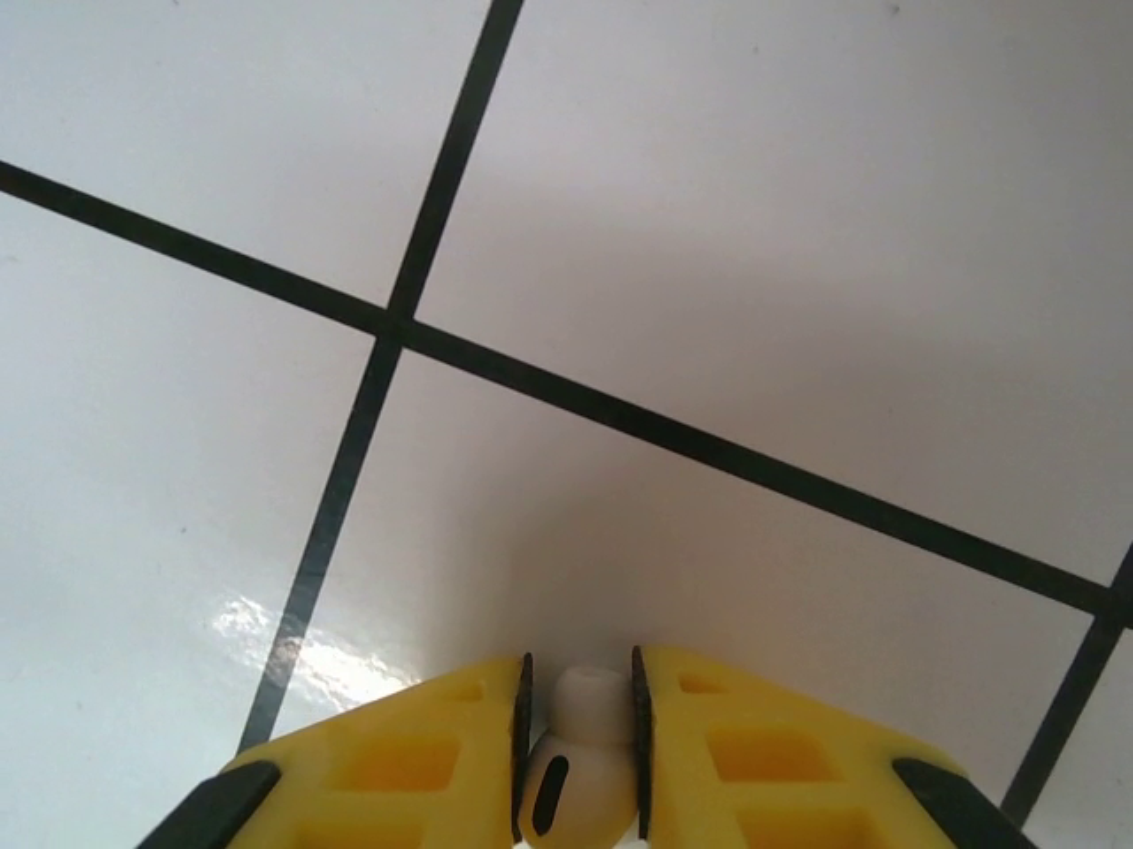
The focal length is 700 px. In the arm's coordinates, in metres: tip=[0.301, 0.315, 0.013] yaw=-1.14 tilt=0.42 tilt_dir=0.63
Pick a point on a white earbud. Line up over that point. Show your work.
White earbud: pixel (583, 779)
Going straight down, the gripper lands at: (581, 689)
Offset right in the picture ≈ 0.002 m
Offset up in the picture ≈ -0.008 m
Picture right, in the arm's axes = (cos(yaw), sin(yaw)) = (cos(-1.14), sin(-1.14)) = (0.418, -0.909)
Picture up, in the arm's axes = (-sin(yaw), cos(yaw)) = (0.909, 0.418)
Move = offset right · picture right + offset up · picture up = 0.002 · (0.418, -0.909) + (-0.008) · (0.909, 0.418) = (-0.006, -0.005) m
Goal = tip + move = (0.301, 0.315) + (-0.006, -0.005) = (0.295, 0.310) m
Distance to move = √((-0.006)² + (-0.005)²) = 0.008 m
Already lined up (within 0.02 m)? 0.008 < 0.02, so yes
